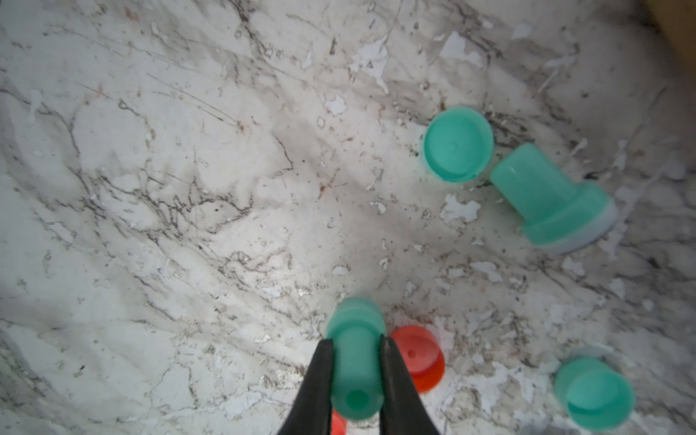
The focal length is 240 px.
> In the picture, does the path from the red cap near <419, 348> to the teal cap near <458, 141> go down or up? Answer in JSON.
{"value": "up"}
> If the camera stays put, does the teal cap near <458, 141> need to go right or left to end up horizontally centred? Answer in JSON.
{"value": "left"}
